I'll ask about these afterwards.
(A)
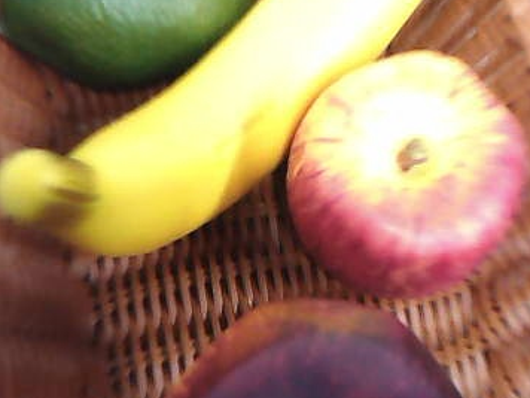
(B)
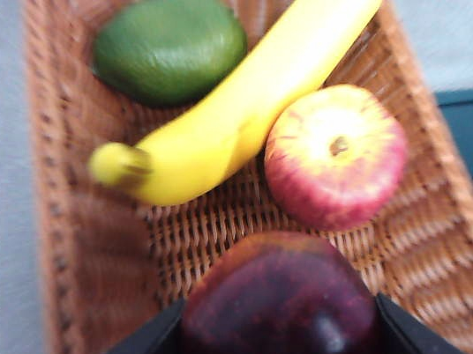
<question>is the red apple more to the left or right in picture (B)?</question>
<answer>right</answer>
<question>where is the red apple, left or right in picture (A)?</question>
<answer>right</answer>
